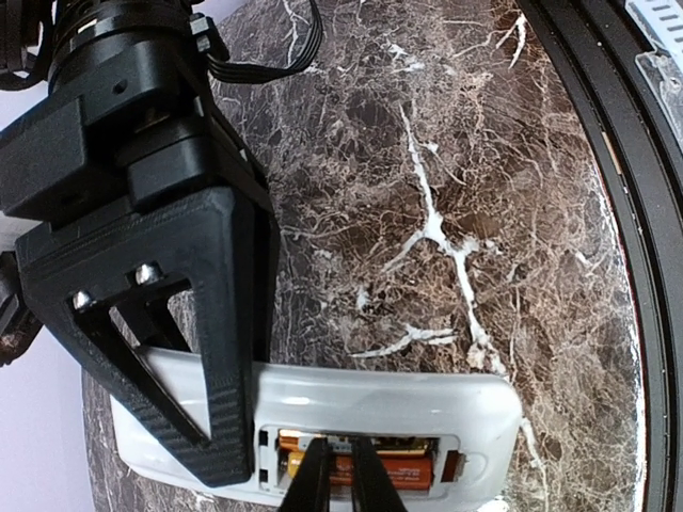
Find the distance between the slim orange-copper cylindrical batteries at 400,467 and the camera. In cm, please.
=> About 9.2 centimeters.
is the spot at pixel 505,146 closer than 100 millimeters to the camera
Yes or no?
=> no
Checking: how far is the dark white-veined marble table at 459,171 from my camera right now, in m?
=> That's 0.223 meters.
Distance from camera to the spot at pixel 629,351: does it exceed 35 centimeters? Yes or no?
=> no
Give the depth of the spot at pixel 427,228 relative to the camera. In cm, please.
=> Estimated at 22.8 centimeters.
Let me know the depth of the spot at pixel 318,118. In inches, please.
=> It's roughly 11.8 inches from the lens.
